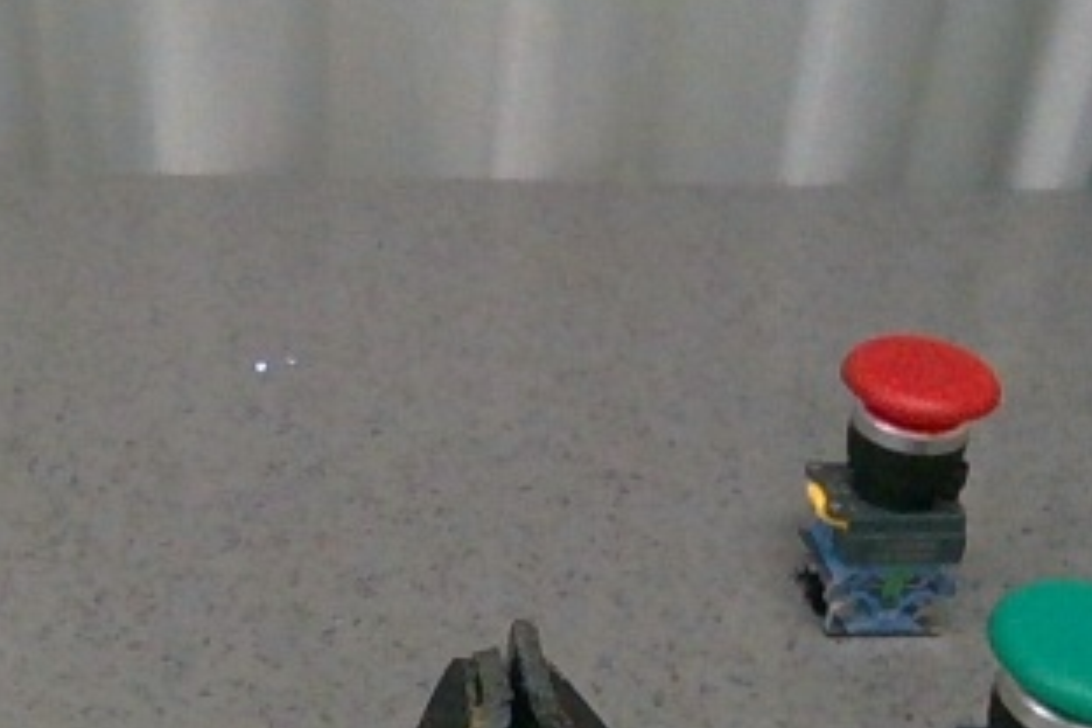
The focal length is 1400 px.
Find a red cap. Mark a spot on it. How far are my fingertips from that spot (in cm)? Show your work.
Where the fingertips would meet: pixel (471, 686), depth: about 10.2 cm
Red cap: pixel (922, 386), depth: about 34.8 cm
Ahead = object depth - fingertip depth = 34.8 - 10.2 = 24.6 cm
Right of the fingertips: about 13.5 cm
Down from the fingertips: about -2.3 cm
Distance = sqrt(ahead^2 + right^2 + down^2) = sqrt(24.6^2 + 13.5^2 + (-2.3)^2) = 28.2 cm
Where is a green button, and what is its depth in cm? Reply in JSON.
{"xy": [1086, 649], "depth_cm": 26.2}
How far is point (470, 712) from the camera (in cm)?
8.9
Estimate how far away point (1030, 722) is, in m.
0.266
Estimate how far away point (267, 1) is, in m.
0.650
